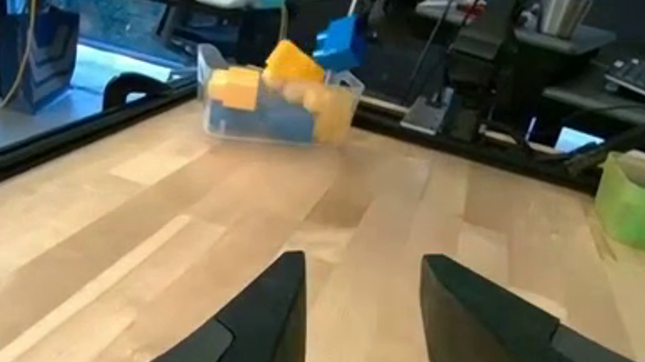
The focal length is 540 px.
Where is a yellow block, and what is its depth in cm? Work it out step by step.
Position in the image: (235, 80)
Opposite edges: (209, 84), (257, 90)
Span in the image = sqrt((257 - 209)^2 + (90 - 84)^2) = 48 px
True span ≈ 5.5 cm
Depth = focal length * true span / span in the image = 540 * 5.5 / 48 = 61.9 cm
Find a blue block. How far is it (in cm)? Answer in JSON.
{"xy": [339, 44], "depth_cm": 62.1}
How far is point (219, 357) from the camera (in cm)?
6.4
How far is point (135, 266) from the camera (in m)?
0.393
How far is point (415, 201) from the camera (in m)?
0.587
